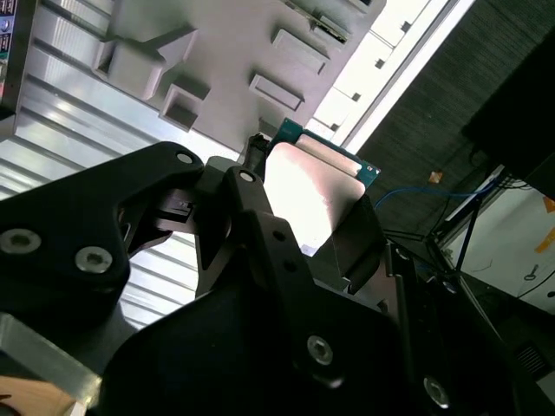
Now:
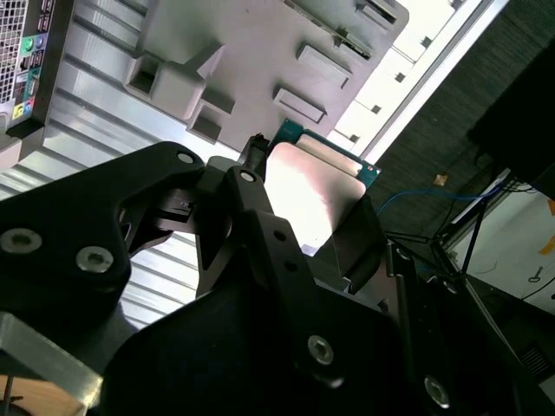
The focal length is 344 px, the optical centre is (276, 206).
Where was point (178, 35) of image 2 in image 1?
[149, 20]
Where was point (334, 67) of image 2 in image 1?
[310, 51]
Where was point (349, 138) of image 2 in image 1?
[330, 127]
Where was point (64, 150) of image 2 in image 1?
[37, 139]
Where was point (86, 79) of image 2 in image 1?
[57, 65]
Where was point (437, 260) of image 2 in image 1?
[432, 258]
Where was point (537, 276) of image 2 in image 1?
[532, 274]
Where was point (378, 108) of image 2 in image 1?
[358, 96]
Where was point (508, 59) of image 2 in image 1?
[502, 55]
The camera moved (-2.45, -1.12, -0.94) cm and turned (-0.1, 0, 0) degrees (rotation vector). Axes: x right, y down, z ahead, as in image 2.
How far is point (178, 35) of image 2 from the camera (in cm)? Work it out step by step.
Match in image 1: (149, 20)
Lens distortion: small
Corrected for the turn = (149, 20) rotated by (0.1, 0, 0) degrees = (149, 19)
Parallax in x = 149 - 178 = -29 px
Pixels from centre = 149 - 276 = -127 px
Depth = (focal length · move right - pixels from centre · move ahead) / parallax = (344 · (-2.45) - (-127) · (-0.94)) / (-29) = (-842.8 - 119.38) / (-29) = -962.18 / (-29) = 33.2 cm
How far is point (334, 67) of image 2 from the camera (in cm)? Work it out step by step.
Match in image 1: (310, 51)
Lens distortion: small
Corrected for the turn = (310, 51) rotated by (0.1, 0, 0) degrees = (310, 50)
Parallax in x = 310 - 334 = -24 px
Pixels from centre = 310 - 276 = 34 px
Depth = (focal length · move right - pixels from centre · move ahead) / parallax = (344 · (-2.45) - 34 · (-0.94)) / (-24) = (-842.8 - (-31.96)) / (-24) = -810.84 / (-24) = 33.8 cm
